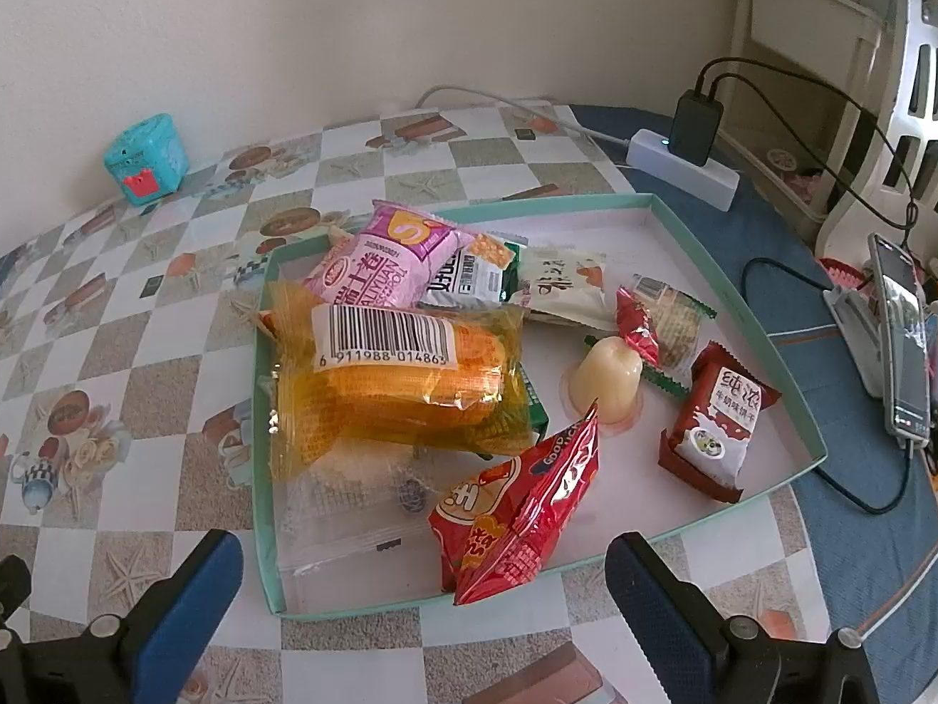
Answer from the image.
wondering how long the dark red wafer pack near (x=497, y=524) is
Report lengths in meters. ~0.059 meters.
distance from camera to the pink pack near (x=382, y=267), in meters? ~0.202 meters.
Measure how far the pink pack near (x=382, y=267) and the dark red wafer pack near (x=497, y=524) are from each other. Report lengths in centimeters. ~13.2 centimeters.
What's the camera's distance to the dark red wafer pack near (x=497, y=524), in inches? ~5.2 inches.
